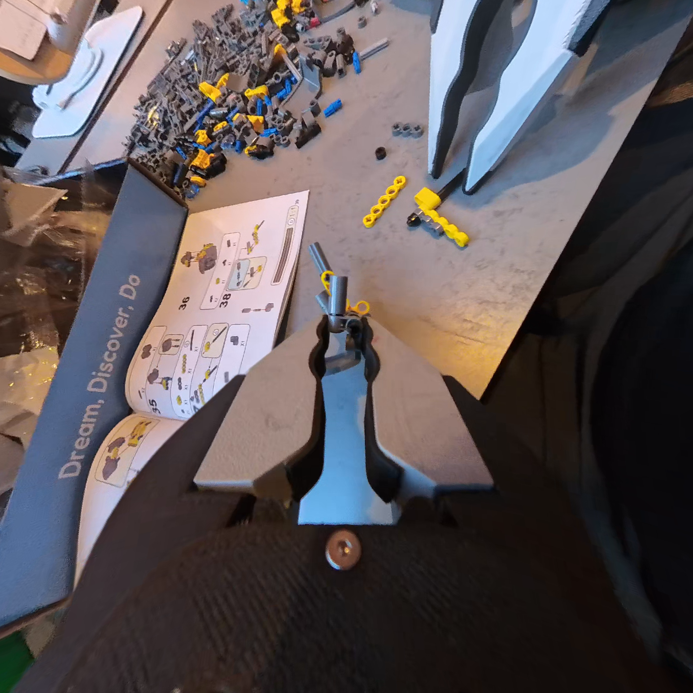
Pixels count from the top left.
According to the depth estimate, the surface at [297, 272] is eight inches from the camera.
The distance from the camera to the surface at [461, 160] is seven inches.
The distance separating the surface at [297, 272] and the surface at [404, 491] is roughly seven inches.
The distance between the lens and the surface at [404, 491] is three inches.
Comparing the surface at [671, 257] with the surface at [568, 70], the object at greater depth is the surface at [671, 257].
